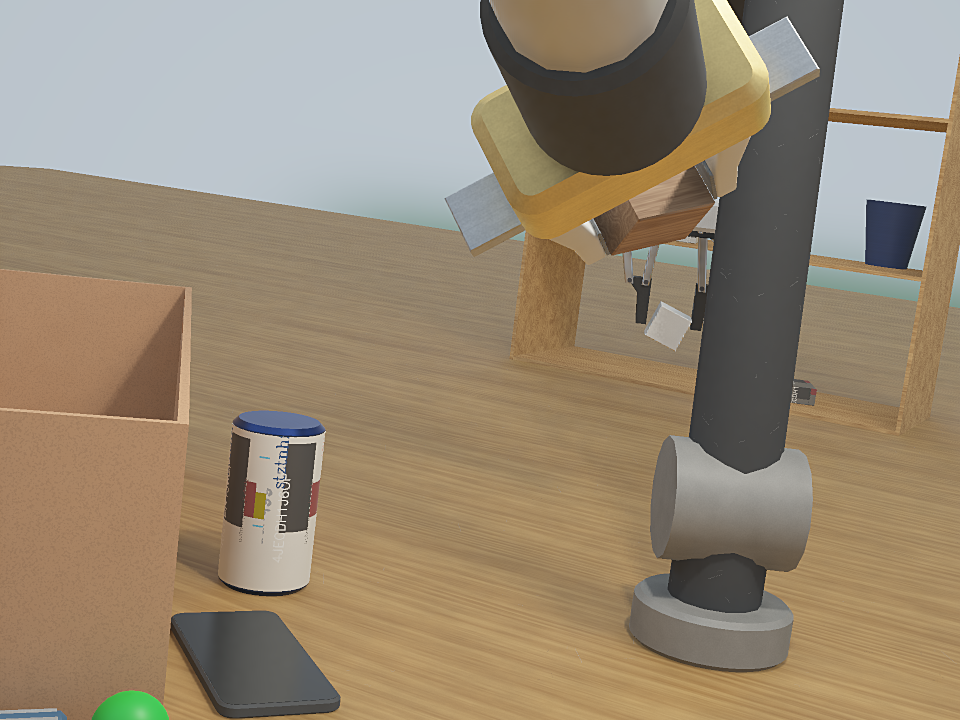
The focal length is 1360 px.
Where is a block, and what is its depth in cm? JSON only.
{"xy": [657, 214], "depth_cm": 49.9}
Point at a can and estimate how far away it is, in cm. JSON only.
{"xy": [271, 502], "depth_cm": 94.8}
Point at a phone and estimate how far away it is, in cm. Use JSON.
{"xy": [252, 665], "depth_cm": 81.5}
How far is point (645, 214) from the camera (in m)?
0.497
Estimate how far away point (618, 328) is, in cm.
289.1
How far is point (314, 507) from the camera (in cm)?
97.4
